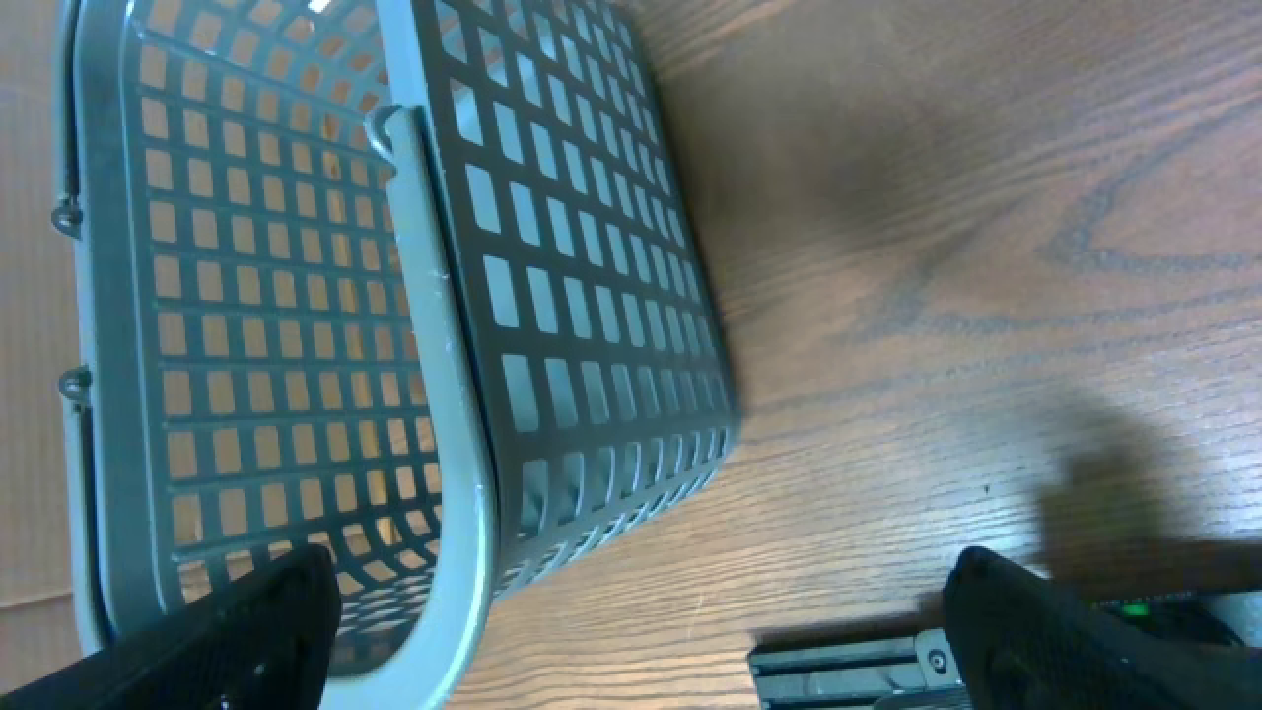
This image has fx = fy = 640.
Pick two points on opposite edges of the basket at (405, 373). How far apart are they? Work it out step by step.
Real span ≈ 31.1 cm
Edge pixels: (85, 353), (722, 353)
Span in the image = 722 − 85 = 637 px
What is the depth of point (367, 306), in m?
0.413
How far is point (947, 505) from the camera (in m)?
0.349
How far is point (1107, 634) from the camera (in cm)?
6.5
